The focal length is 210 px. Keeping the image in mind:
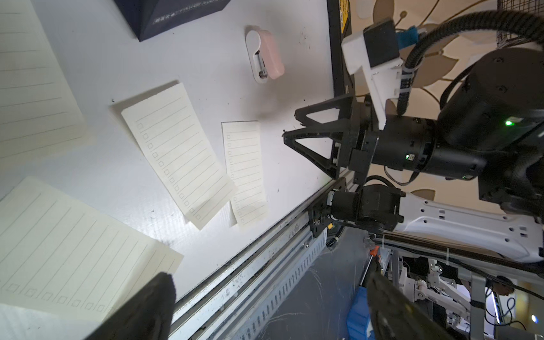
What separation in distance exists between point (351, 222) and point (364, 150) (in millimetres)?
307

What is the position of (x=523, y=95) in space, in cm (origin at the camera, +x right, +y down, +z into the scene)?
(19.4, -5.4, 16.5)

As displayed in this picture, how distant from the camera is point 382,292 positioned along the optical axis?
85mm

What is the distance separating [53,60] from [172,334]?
0.832 ft

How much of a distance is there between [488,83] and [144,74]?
0.982 ft

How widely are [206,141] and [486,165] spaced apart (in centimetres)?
30.8

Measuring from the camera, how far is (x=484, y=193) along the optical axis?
243 millimetres

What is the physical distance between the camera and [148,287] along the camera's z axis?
0.273ft

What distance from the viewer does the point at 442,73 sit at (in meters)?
0.571

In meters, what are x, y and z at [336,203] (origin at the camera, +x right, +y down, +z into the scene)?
(0.144, 0.071, 0.485)

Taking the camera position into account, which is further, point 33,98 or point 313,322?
point 313,322

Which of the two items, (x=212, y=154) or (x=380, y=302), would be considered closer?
(x=380, y=302)

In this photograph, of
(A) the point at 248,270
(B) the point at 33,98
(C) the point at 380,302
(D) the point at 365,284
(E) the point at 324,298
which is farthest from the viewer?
(D) the point at 365,284

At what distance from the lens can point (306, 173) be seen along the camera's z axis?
1.427 feet

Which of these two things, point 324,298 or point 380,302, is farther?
point 324,298

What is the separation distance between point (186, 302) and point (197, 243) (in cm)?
6.0

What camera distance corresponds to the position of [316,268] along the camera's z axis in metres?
0.471

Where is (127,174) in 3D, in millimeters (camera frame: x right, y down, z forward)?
(-130, 4, 192)

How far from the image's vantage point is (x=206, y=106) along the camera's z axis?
0.252 meters

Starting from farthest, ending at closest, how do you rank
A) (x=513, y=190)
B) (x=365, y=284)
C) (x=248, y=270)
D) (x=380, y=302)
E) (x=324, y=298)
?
(x=365, y=284)
(x=324, y=298)
(x=248, y=270)
(x=513, y=190)
(x=380, y=302)

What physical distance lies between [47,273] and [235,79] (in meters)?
0.252

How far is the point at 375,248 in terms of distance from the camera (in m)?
0.793

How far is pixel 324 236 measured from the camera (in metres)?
0.498
